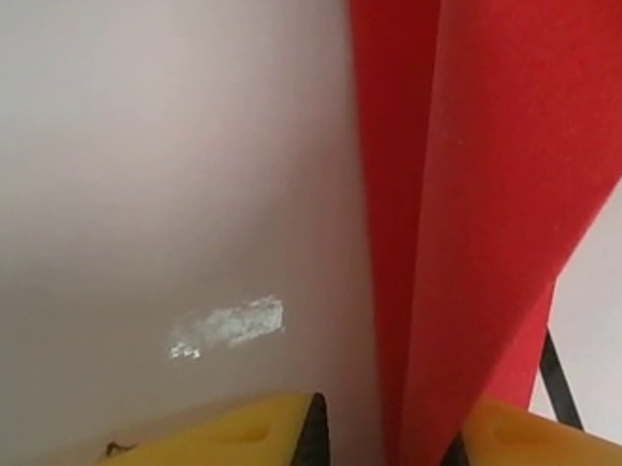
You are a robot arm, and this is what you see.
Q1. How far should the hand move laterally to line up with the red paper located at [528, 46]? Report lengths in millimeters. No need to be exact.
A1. right 15 millimetres

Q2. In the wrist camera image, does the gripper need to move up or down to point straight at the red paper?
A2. up

